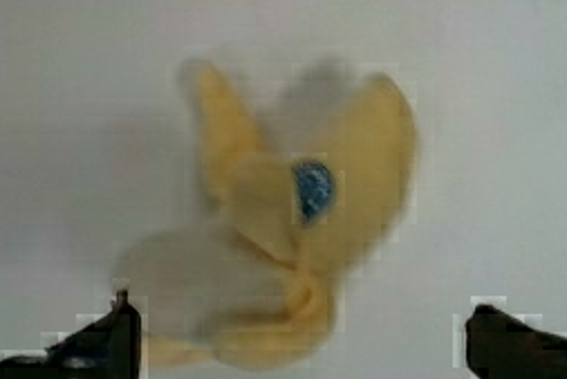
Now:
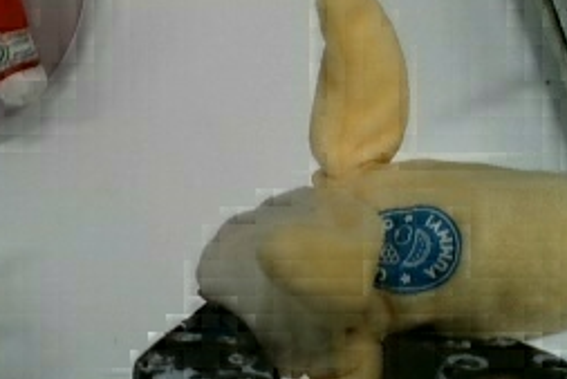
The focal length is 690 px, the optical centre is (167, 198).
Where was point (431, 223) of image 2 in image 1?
moved
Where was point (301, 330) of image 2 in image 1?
moved
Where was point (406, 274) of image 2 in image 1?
moved
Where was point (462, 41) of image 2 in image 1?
out of view
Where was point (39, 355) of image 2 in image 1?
out of view
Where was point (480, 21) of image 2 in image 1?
out of view
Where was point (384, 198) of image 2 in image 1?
moved
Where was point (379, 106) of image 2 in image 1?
moved
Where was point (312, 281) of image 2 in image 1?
moved
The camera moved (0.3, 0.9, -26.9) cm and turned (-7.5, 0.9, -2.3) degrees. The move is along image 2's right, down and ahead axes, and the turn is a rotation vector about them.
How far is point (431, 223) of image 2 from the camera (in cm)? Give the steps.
In image 1: it moved, so can't triangulate
Depth by eye: about 13.5 cm
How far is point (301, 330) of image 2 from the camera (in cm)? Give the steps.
In image 1: it moved, so can't triangulate
Depth by eye: about 13.6 cm
